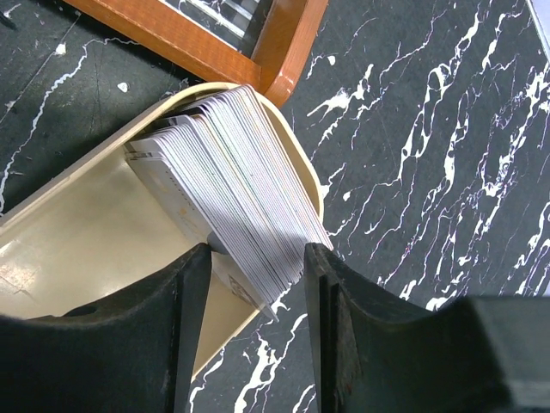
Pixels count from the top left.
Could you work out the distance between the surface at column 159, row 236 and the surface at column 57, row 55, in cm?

Estimated: 9.1 cm.

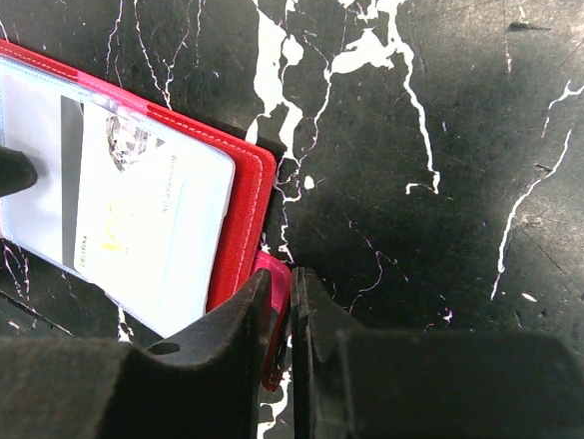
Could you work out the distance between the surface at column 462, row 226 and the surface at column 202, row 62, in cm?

Estimated: 10.6 cm.

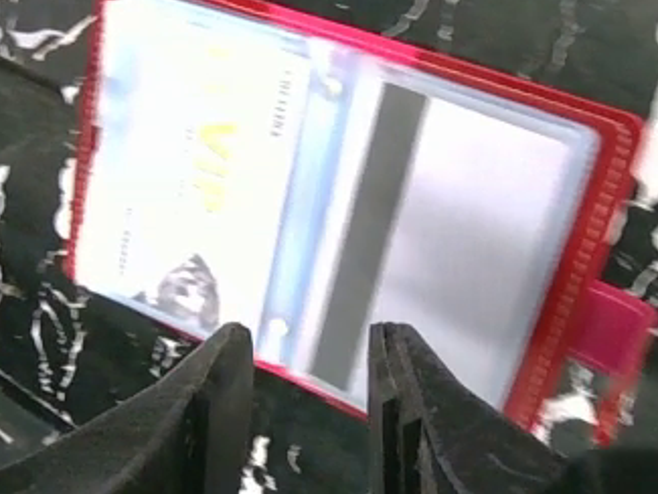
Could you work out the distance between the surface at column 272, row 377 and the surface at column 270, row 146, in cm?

Estimated: 7.4 cm.

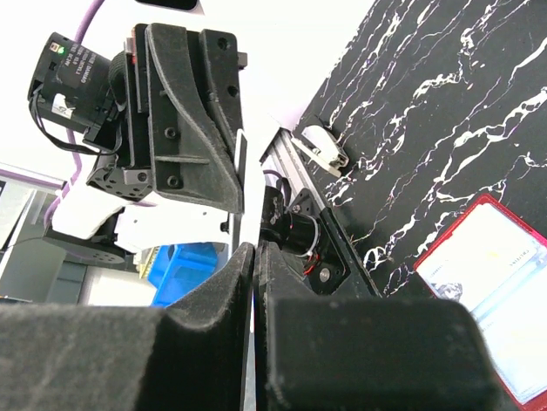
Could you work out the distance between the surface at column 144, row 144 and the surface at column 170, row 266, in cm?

Estimated: 62.3 cm.

